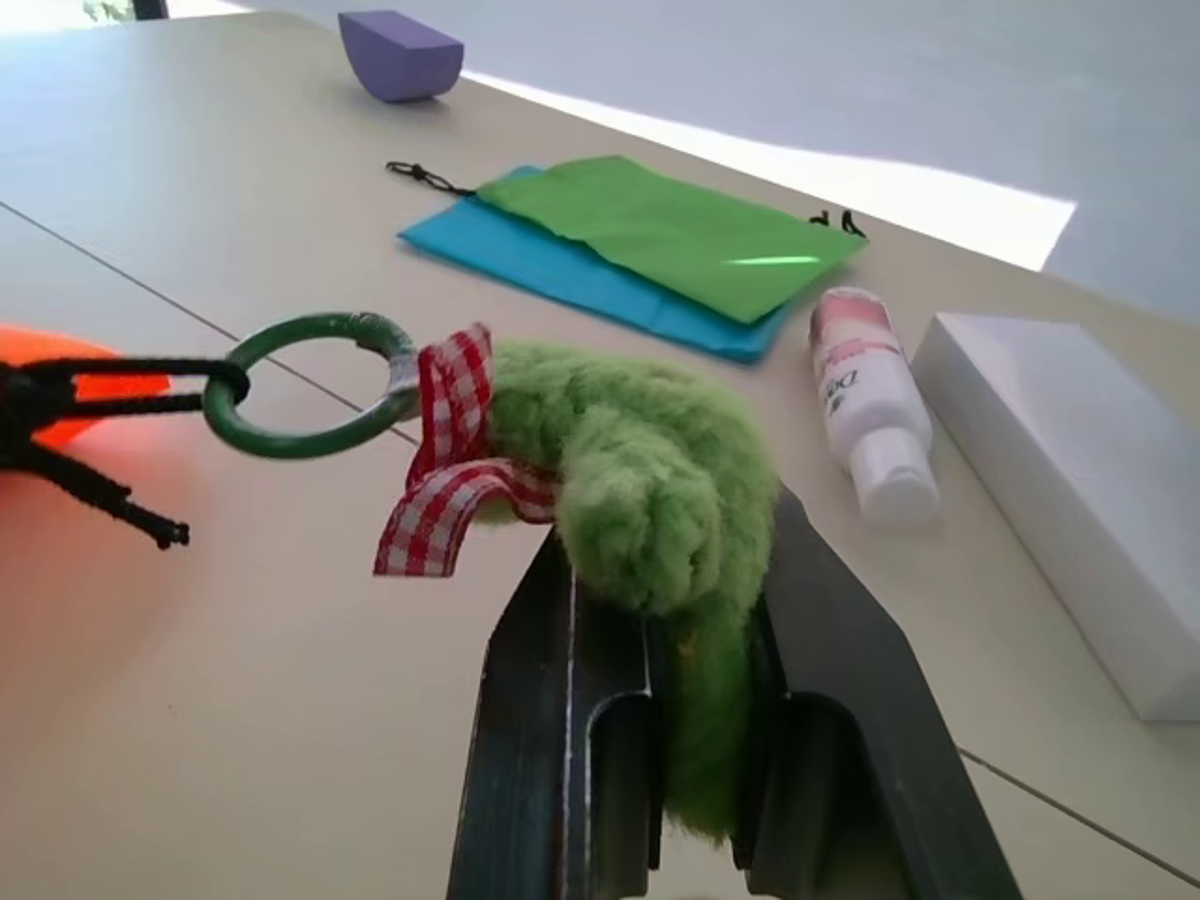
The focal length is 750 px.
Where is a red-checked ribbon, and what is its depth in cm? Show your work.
Position in the image: (456, 477)
Edges: (420, 448), (548, 475)
Apparent size = sqrt((548 - 420)^2 + (475 - 448)^2) = 131 px
True size ≈ 1.5 cm
Distance from the camera = focal length * true size / apparent size = 750 * 1.5 / 131 = 8.6 cm
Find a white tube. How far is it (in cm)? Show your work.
Position in the image: (876, 420)
Edges: (825, 424), (917, 393)
Apparent size = sqrt((917 - 825)^2 + (424 - 393)^2) = 97 px
True size ≈ 3.8 cm
Distance from the camera = focal length * true size / apparent size = 750 * 3.8 / 97 = 29.4 cm
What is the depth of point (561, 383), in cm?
8.1
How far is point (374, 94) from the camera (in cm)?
56.9
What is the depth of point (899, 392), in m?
0.296
